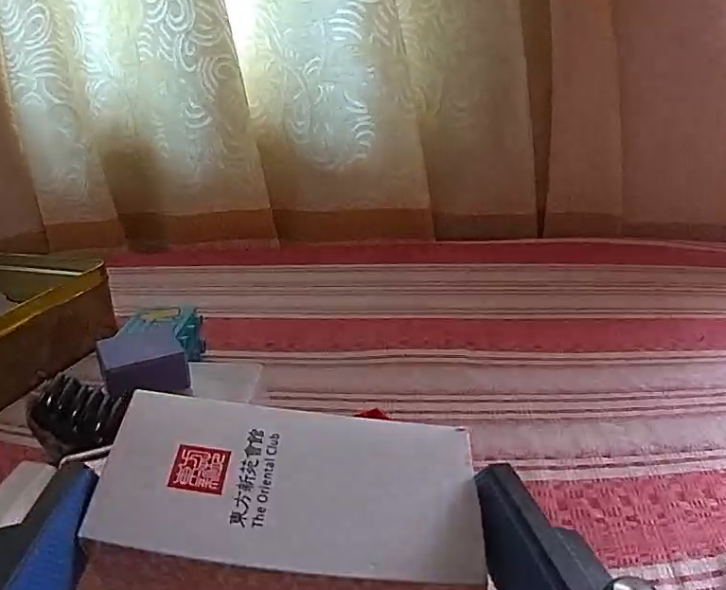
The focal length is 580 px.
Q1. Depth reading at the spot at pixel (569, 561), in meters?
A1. 0.081 meters

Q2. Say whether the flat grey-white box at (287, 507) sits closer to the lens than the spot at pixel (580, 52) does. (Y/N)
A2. Y

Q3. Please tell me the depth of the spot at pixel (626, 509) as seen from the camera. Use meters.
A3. 0.207 meters

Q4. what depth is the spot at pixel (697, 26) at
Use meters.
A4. 0.454 meters

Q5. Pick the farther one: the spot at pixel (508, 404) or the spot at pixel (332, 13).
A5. the spot at pixel (332, 13)

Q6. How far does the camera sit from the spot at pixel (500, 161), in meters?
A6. 0.530 meters

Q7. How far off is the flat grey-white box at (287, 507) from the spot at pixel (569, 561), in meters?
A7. 0.051 meters

